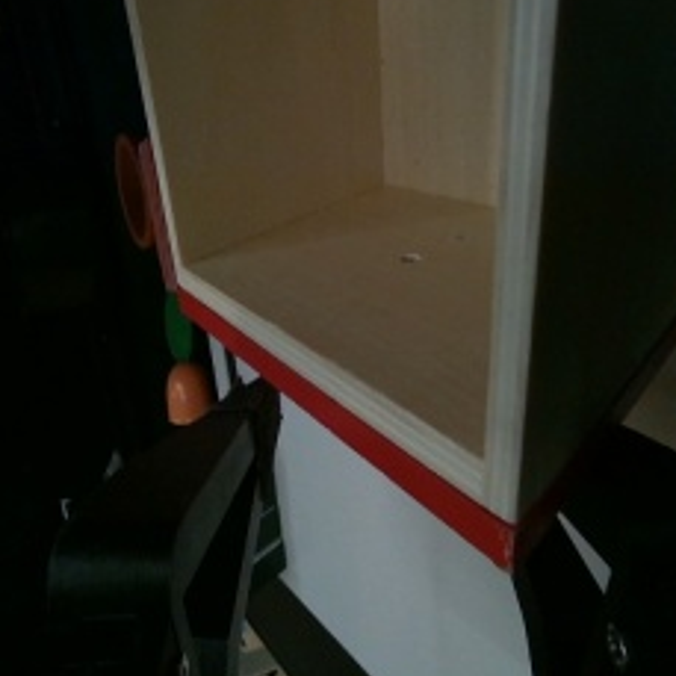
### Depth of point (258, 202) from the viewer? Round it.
16 cm

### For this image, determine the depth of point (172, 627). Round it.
7 cm

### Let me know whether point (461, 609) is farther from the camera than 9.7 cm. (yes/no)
yes

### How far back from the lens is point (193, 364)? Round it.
44 cm

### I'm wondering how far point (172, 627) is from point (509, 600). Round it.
18 cm

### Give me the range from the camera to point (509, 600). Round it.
21 cm

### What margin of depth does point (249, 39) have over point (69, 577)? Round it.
8 cm

